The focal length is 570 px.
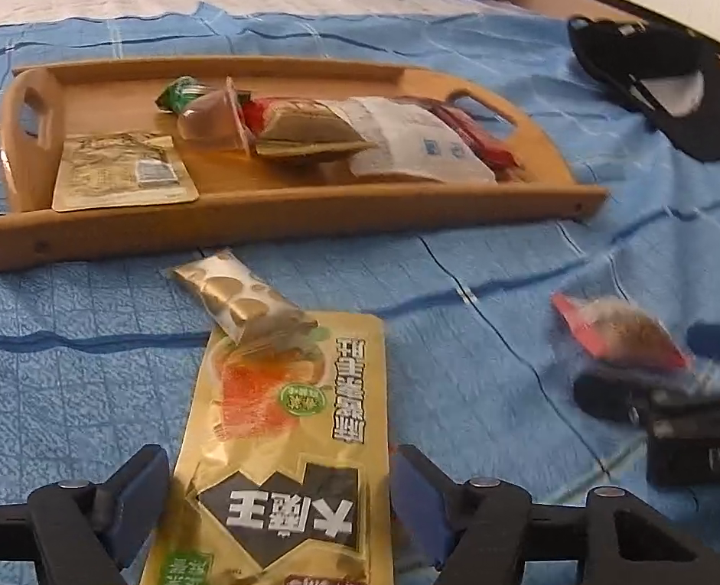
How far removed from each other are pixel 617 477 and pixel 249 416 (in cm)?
13.8

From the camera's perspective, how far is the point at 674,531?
79 mm

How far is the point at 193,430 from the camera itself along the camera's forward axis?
6.14 inches

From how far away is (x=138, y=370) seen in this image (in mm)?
188

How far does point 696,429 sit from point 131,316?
208mm

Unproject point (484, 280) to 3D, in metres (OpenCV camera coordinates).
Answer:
(0.062, -0.006, 0.280)

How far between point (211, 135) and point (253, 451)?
0.21m

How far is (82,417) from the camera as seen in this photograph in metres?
0.17

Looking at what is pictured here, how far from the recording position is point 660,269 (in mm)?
325

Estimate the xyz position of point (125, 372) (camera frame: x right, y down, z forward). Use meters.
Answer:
(-0.082, 0.028, 0.187)

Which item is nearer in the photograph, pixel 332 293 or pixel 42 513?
pixel 42 513

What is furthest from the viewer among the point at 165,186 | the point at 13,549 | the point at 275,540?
the point at 165,186

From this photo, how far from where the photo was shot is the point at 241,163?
12.57 inches

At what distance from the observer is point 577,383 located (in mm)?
225

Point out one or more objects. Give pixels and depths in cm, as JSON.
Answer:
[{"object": "gold pouch", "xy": [285, 449], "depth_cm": 15.3}]

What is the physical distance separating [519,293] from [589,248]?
9.0 centimetres

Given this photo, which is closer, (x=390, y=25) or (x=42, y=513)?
(x=42, y=513)

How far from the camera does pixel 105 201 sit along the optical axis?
0.23 m
